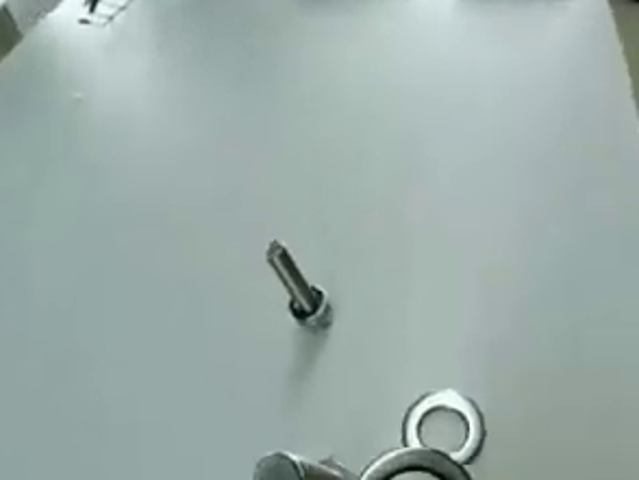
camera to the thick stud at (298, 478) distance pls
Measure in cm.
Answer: 13.0cm.
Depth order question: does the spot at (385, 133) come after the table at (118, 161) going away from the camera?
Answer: no
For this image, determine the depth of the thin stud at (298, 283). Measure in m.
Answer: Depth: 0.205m.
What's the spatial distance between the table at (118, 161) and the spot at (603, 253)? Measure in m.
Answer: Close to 0.377m.
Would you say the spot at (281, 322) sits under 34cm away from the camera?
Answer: yes
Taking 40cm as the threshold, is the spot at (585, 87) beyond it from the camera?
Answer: no
